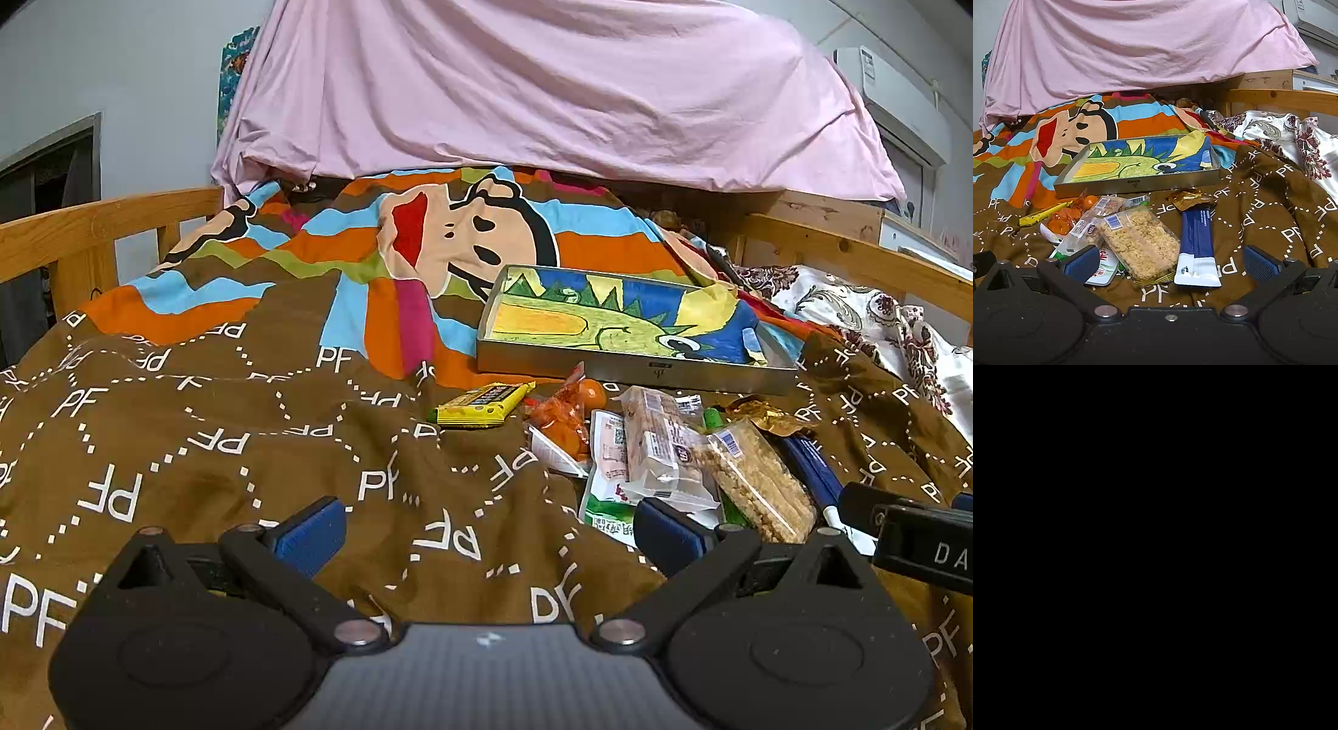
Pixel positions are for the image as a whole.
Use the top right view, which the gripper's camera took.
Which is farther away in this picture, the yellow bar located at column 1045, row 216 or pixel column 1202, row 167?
Pixel column 1202, row 167.

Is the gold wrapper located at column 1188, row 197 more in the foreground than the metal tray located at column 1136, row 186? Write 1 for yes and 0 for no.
1

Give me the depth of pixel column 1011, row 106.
~80.7 cm.

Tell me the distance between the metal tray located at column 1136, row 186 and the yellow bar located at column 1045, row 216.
~18.0 cm.

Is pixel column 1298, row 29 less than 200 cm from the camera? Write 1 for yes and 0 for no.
1

